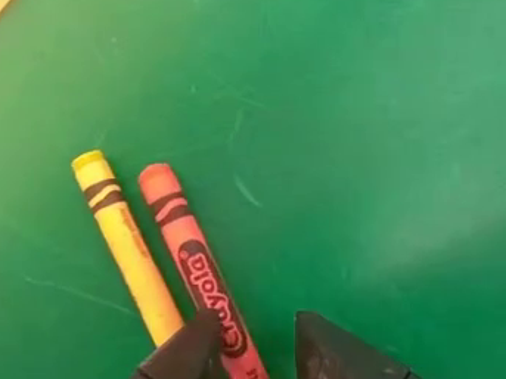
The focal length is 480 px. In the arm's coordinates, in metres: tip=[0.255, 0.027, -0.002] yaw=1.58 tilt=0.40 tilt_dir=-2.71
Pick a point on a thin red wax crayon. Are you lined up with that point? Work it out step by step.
Thin red wax crayon: pixel (236, 341)
Spot straight below the gripper: (261, 326)
Gap right in the picture ≈ -0.005 m
Gap up in the picture ≈ -0.002 m
Picture right, in the arm's axes = (cos(yaw), sin(yaw)) = (cos(1.58), sin(1.58)) = (-0.009, 1.000)
Picture up, in the arm's axes = (-sin(yaw), cos(yaw)) = (-1.000, -0.009)
Move = gap right × picture right + gap up × picture up = -0.005 × (-0.009, 1.000) + (-0.002) × (-1.000, -0.009) = (0.002, -0.005) m
Goal = tip + move = (0.255, 0.027) + (0.002, -0.005) = (0.257, 0.022) m
Length of the move = √(0.002² + (-0.005)²) = 0.005 m
Lined up (within 0.02 m)? 0.005 < 0.02, so yes
